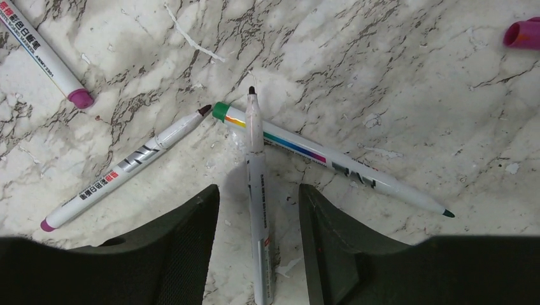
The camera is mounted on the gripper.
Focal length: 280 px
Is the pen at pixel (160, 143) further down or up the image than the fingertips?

up

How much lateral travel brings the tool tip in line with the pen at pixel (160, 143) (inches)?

2.1 inches left

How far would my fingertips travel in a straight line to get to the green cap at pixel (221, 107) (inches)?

1.9 inches

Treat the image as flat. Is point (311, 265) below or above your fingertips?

below

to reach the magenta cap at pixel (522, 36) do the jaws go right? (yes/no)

yes

